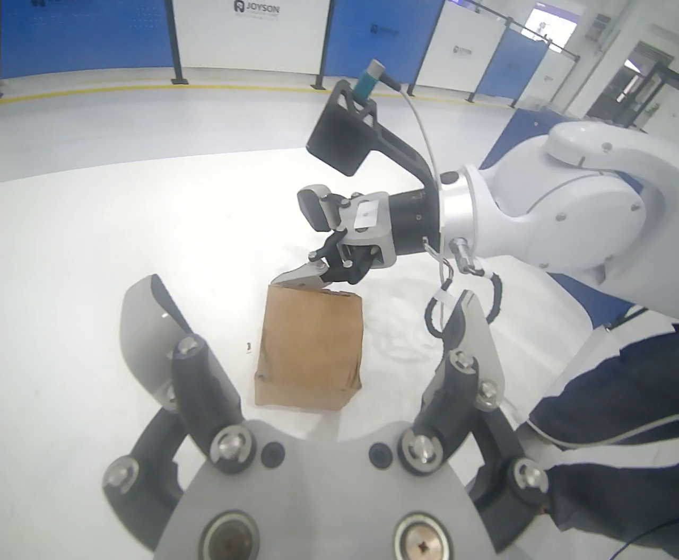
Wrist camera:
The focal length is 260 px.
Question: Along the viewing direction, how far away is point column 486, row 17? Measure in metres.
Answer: 3.054 metres

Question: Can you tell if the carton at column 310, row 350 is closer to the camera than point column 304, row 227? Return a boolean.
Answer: true

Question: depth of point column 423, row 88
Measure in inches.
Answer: 142.4 inches

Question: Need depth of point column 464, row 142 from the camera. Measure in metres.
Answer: 2.861 metres

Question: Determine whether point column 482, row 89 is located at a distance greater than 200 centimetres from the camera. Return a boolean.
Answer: true

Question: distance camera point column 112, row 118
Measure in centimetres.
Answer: 174.3 centimetres

